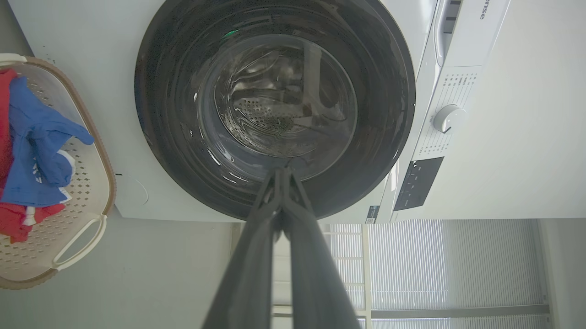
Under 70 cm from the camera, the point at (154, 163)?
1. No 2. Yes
2.
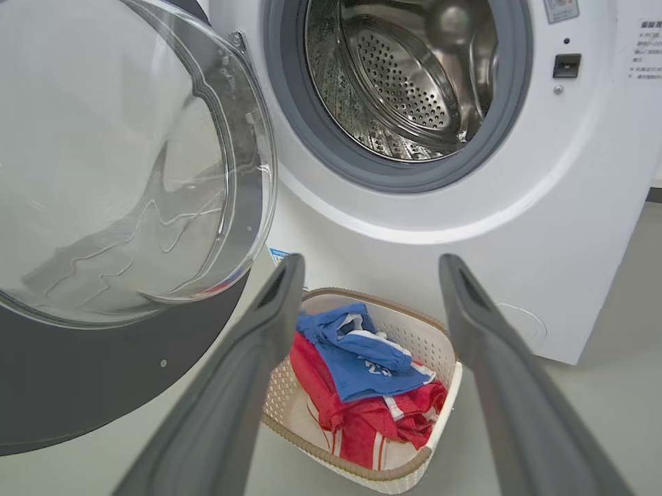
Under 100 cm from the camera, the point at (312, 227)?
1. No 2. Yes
2.
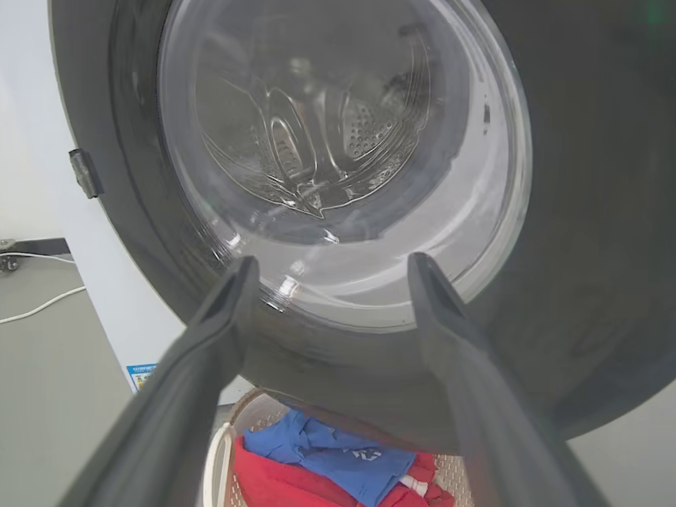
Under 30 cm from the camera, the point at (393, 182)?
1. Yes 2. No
2.
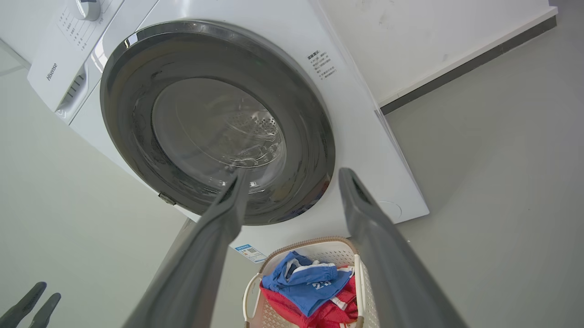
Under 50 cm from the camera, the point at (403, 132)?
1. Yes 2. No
2.
